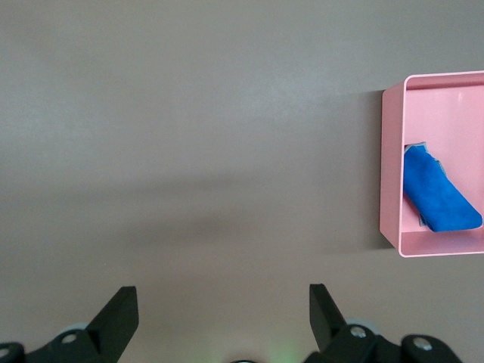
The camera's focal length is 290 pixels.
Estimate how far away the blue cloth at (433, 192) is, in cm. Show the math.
Actual span ~ 8.2 cm
Edges: (415, 207), (450, 181)
Span in the image = sqrt((450 - 415)**2 + (207 - 181)**2) = 44 px
Distance = focal length * actual span / span in the image = 290 * 8.2 / 44 = 54.0 cm
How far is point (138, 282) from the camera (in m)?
0.660
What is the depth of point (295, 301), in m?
0.662
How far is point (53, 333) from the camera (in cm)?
68.7
